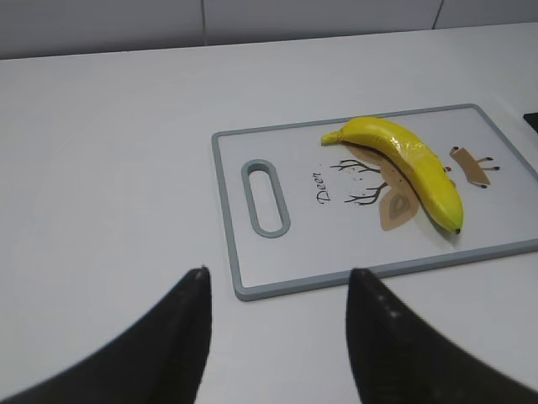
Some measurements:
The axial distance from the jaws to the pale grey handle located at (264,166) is 0.365 meters.
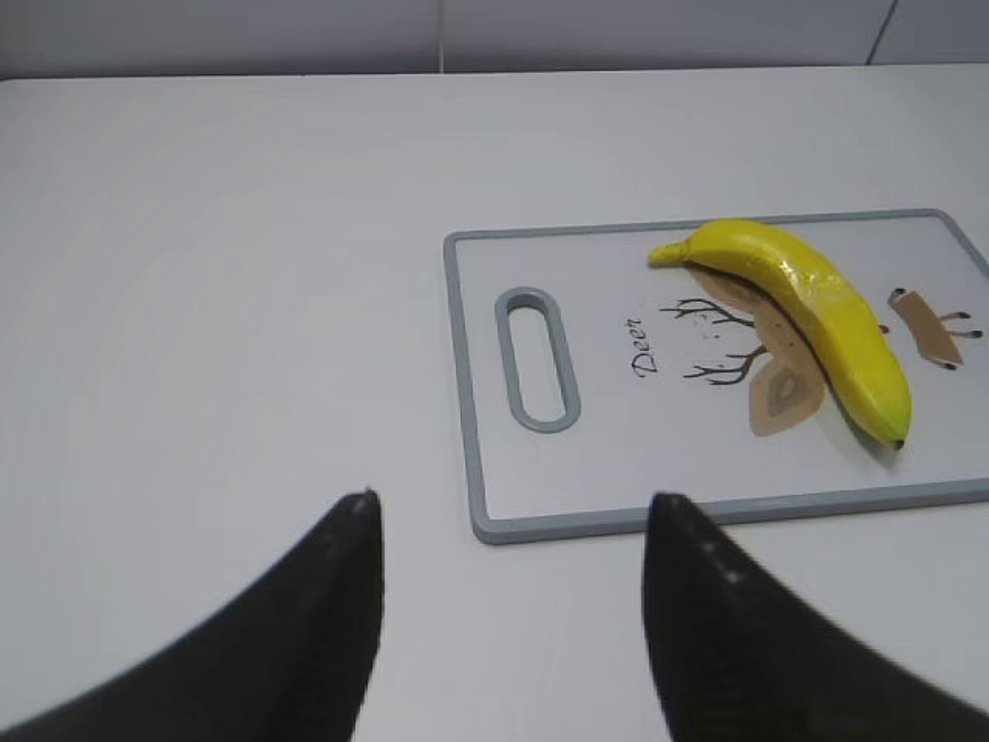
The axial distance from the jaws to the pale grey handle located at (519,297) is 0.366 meters.
